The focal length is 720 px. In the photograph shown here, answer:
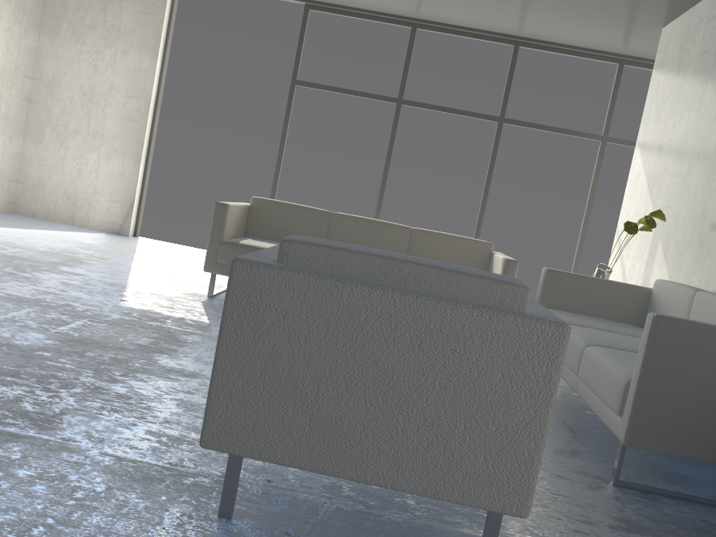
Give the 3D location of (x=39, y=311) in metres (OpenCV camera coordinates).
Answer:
(-1.44, 0.20, 3.23)

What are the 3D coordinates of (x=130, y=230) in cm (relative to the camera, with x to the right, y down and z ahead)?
(-219, -37, 688)

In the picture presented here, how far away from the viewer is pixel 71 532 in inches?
57.0

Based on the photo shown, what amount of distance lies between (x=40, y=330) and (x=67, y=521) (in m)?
1.62

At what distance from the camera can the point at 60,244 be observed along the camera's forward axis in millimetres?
5457

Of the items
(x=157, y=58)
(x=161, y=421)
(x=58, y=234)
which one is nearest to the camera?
(x=161, y=421)

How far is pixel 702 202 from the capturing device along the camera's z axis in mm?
4183

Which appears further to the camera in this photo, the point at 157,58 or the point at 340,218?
the point at 157,58

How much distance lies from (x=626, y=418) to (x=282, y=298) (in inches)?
53.9

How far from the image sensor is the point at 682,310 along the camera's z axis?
11.7ft

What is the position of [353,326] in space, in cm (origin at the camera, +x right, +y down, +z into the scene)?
(-1, 13, 156)

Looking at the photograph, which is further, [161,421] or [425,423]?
[161,421]

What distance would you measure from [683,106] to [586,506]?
3508 mm

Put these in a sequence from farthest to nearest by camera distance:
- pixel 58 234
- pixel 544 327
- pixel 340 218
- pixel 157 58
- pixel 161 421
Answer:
pixel 157 58
pixel 58 234
pixel 340 218
pixel 161 421
pixel 544 327

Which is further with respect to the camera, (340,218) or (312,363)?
(340,218)

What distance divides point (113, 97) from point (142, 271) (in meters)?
2.60

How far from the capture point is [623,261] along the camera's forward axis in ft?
17.7

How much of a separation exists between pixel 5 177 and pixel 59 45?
4.45 ft

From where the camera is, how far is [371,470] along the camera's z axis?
5.20 ft

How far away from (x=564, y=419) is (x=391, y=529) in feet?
5.34

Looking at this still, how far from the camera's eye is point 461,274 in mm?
1606

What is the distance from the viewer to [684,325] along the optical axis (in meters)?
2.30

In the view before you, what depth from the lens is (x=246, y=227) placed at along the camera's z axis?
16.4 feet
